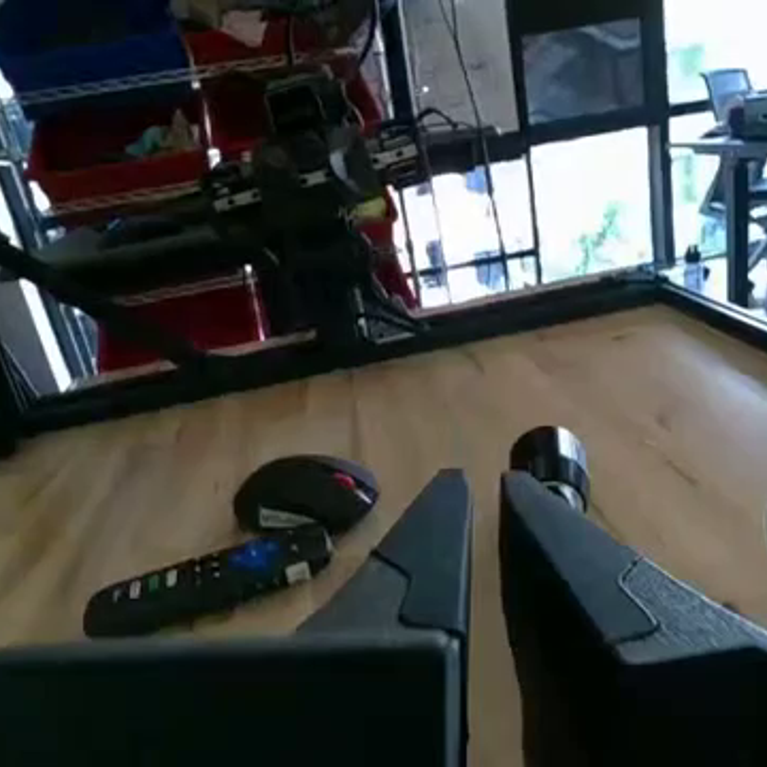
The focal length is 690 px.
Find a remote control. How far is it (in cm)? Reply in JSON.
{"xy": [207, 584], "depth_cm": 38.3}
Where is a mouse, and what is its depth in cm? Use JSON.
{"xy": [307, 488], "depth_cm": 45.1}
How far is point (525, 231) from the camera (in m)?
3.52
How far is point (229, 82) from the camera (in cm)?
225.1
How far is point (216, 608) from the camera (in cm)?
38.2
